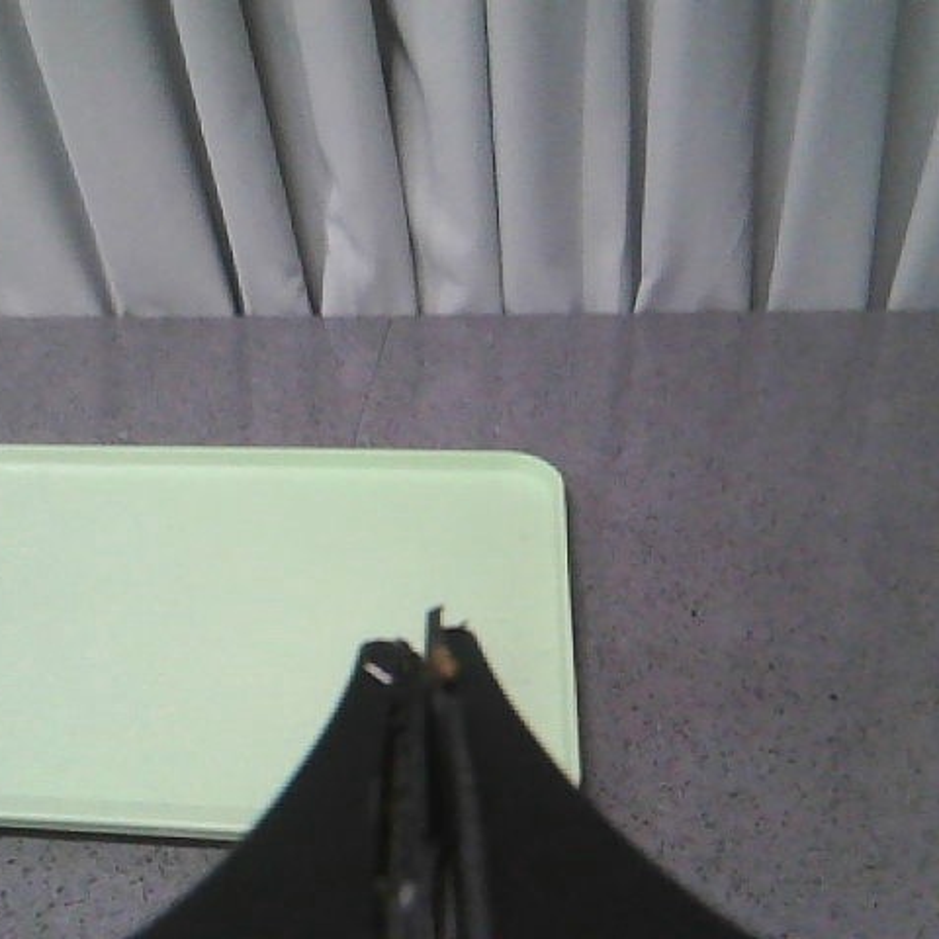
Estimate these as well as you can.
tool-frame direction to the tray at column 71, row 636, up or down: down
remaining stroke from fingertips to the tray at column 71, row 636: 298 mm
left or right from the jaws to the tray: left
